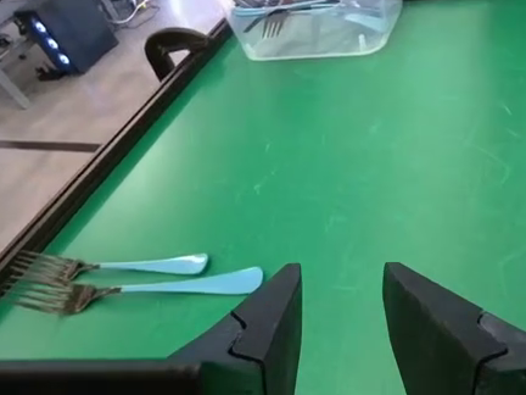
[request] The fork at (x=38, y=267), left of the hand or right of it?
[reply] Left.
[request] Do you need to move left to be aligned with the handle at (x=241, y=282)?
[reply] Yes.
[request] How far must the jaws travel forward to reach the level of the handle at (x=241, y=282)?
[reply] Roughly 14.5 centimetres.
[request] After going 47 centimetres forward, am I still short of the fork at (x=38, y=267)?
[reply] No.
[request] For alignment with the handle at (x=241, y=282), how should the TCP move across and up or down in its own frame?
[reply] Left: 5.5 centimetres, down: 8.4 centimetres.
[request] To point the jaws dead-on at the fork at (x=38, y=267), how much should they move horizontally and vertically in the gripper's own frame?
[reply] Left: 24.5 centimetres, down: 10.6 centimetres.
